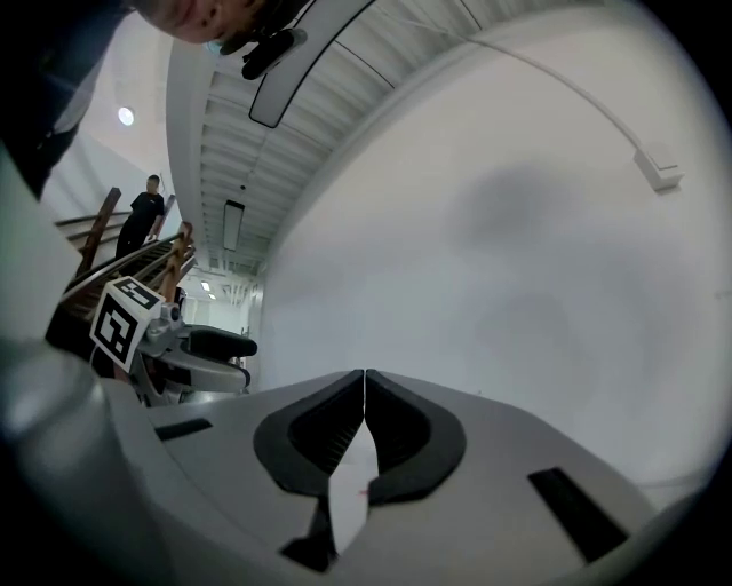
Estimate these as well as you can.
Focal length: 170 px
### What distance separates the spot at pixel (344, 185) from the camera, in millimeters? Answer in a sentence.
Seen from the camera, the spot at pixel (344, 185) lies at a depth of 895 mm.

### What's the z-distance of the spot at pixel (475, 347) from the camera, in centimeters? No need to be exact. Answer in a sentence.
From the lens, the spot at pixel (475, 347) is about 32 cm away.

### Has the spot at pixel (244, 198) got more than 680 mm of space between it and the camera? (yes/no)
Yes

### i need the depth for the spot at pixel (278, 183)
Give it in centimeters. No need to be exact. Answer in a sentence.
The spot at pixel (278, 183) sits 152 cm from the camera.

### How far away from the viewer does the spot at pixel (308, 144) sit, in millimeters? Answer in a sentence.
The camera sees the spot at pixel (308, 144) at a depth of 1155 mm.

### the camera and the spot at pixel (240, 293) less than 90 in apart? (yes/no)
No

